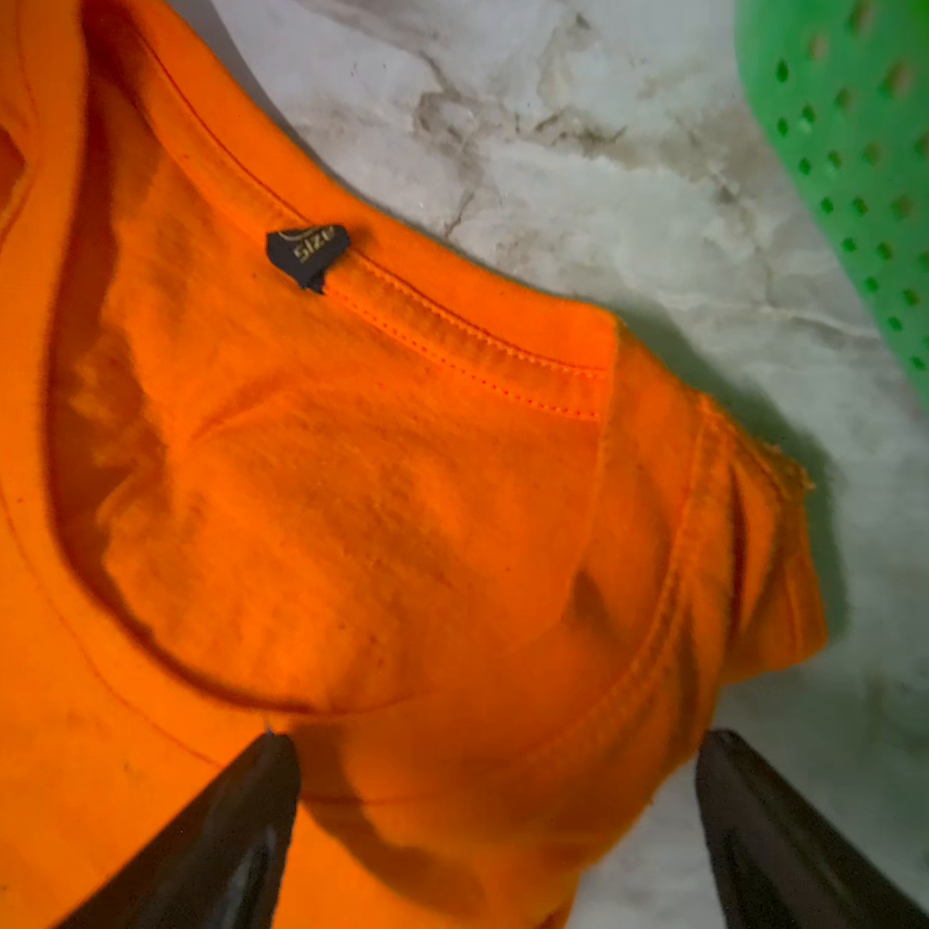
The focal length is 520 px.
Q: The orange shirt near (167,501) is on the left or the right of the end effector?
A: left
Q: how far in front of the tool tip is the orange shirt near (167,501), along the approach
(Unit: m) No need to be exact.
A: 0.04
